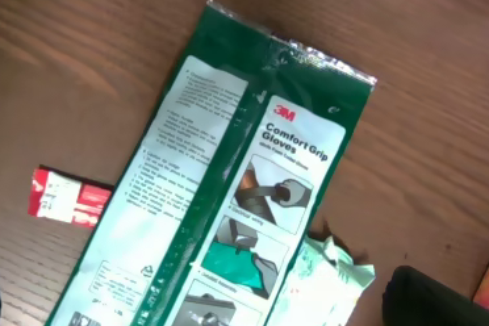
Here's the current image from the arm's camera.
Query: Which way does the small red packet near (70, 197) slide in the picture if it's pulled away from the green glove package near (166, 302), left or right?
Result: Left
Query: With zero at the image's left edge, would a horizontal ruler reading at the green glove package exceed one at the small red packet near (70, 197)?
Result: Yes
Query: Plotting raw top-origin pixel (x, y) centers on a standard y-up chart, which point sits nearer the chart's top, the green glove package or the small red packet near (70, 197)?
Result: The green glove package
